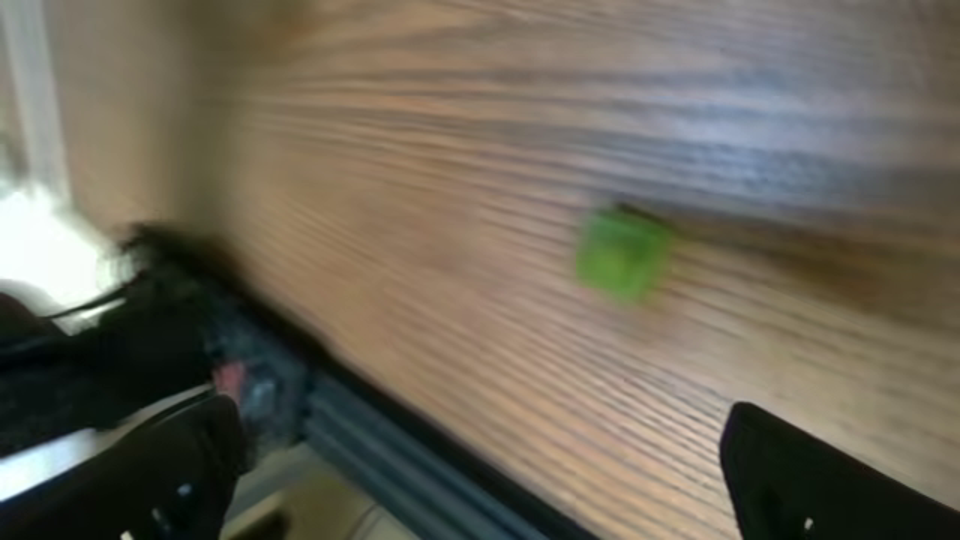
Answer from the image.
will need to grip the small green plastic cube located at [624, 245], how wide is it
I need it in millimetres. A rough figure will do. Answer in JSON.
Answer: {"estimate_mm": 31}
